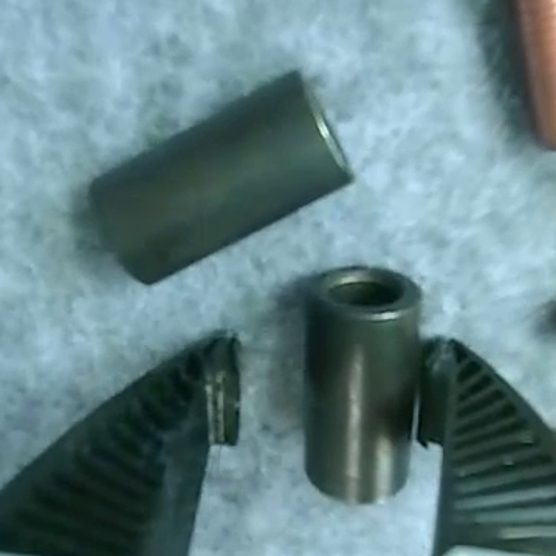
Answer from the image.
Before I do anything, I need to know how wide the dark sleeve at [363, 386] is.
approx. 17 mm
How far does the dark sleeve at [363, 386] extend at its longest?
approx. 37 mm
